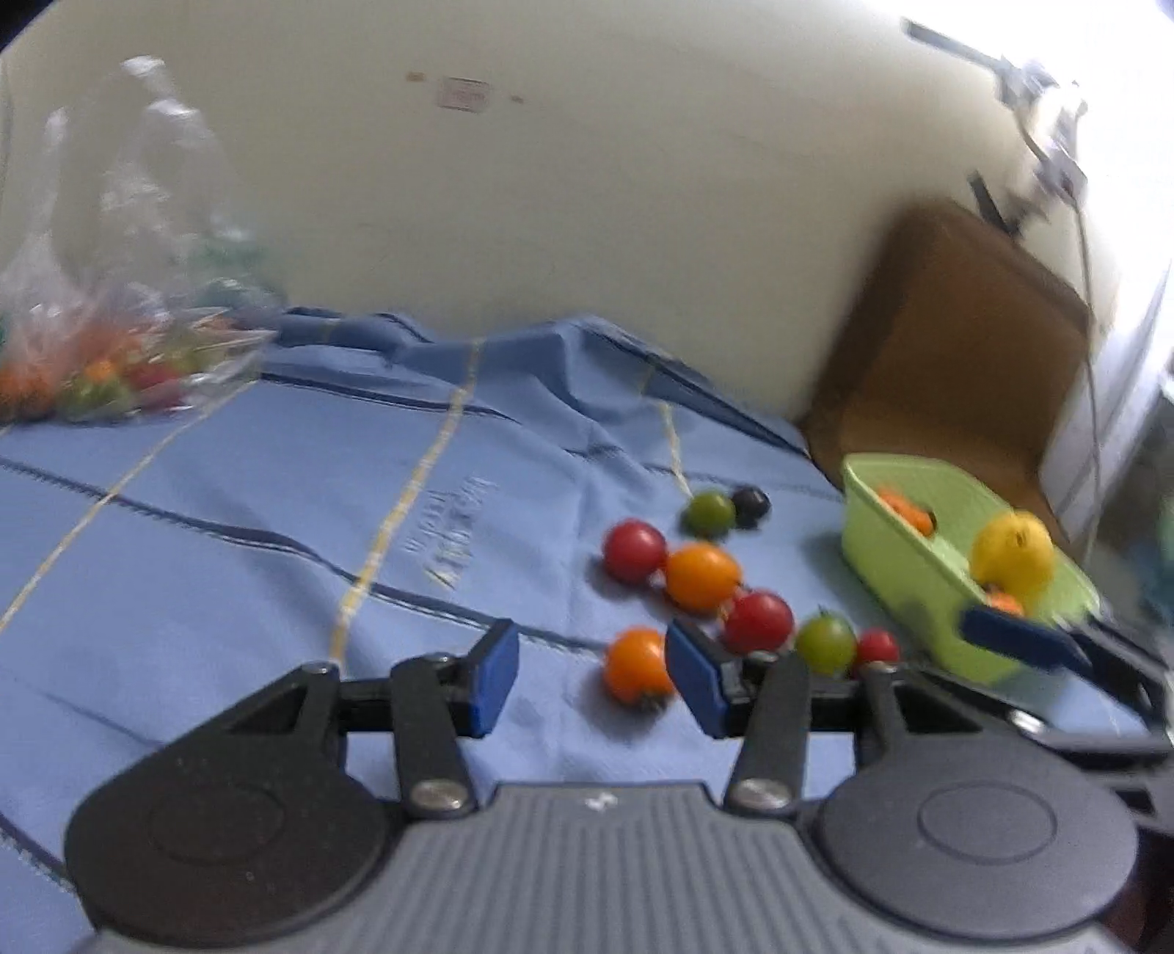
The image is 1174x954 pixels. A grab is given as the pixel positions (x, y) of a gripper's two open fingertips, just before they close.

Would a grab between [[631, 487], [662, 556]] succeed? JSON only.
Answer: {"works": false, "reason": "misses"}

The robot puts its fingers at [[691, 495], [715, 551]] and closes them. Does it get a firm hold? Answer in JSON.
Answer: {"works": true}

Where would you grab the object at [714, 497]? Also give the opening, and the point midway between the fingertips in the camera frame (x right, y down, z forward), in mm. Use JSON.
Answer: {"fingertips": [[666, 511], [744, 534]], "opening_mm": 45, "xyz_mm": [56, 11, 288]}

